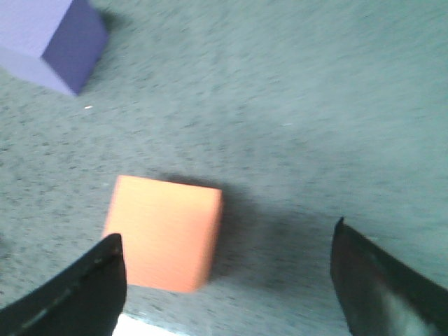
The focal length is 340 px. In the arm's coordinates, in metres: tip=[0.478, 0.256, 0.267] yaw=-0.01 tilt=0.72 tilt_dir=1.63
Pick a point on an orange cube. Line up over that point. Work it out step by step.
Orange cube: pixel (166, 220)
Spot straight below the gripper: (241, 272)
Gap right in the image ≈ -0.038 m
Gap up in the image ≈ 0.026 m
Image right, in the arm's axes = (cos(yaw), sin(yaw)) = (cos(-0.01), sin(-0.01)) = (1.000, -0.010)
Image up, in the arm's axes = (-sin(yaw), cos(yaw)) = (0.010, 1.000)
Move = gap right × image right + gap up × image up = -0.038 × (1.000, -0.010) + 0.026 × (0.010, 1.000) = (-0.038, 0.026) m
Goal = tip + move = (0.478, 0.256) + (-0.038, 0.026) = (0.440, 0.282) m
Distance to move = √((-0.038)² + 0.026²) = 0.046 m
Lined up before the move (within 0.02 m)? 0.046 ≥ 0.02, so no
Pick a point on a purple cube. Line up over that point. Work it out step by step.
Purple cube: pixel (53, 40)
Spot straight below the gripper: (241, 272)
Gap right in the image ≈ -0.116 m
Gap up in the image ≈ 0.148 m
Image right, in the arm's axes = (cos(yaw), sin(yaw)) = (cos(-0.01), sin(-0.01)) = (1.000, -0.010)
Image up, in the arm's axes = (-sin(yaw), cos(yaw)) = (0.010, 1.000)
Move = gap right × image right + gap up × image up = -0.116 × (1.000, -0.010) + 0.148 × (0.010, 1.000) = (-0.115, 0.149) m
Goal = tip + move = (0.478, 0.256) + (-0.115, 0.149) = (0.363, 0.405) m
Distance to move = √((-0.115)² + 0.149²) = 0.188 m
Lined up before the move (within 0.02 m)? 0.188 ≥ 0.02, so no
